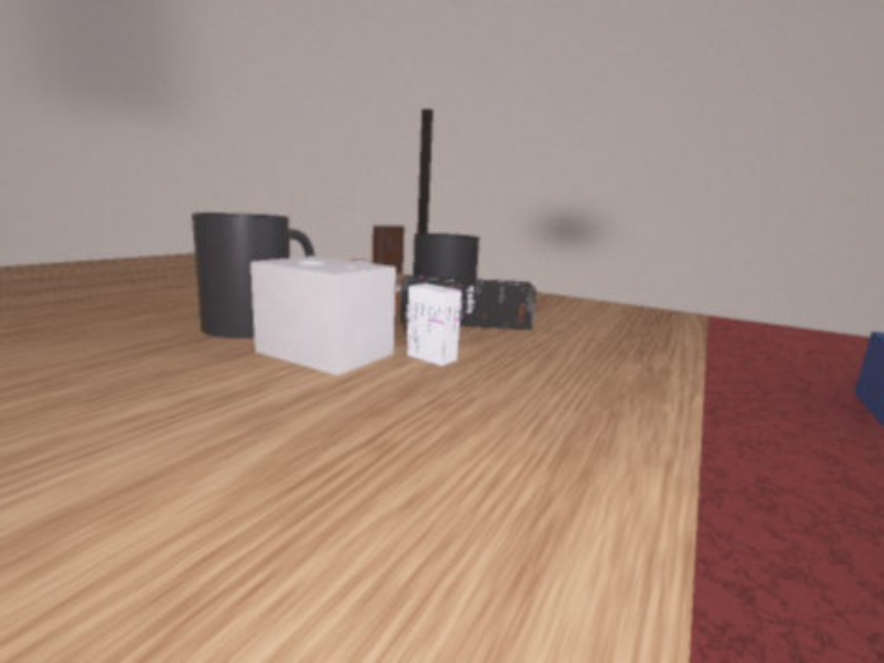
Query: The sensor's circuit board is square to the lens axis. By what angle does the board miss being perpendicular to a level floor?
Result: 15 degrees
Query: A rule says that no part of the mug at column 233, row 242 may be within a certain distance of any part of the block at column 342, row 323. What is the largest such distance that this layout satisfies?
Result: 3 cm
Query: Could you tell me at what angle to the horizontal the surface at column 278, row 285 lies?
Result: 90 degrees
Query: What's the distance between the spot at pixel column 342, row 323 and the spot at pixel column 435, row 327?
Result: 7 cm
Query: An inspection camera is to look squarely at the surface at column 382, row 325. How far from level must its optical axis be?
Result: 0 degrees
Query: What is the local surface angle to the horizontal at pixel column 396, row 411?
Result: 0 degrees
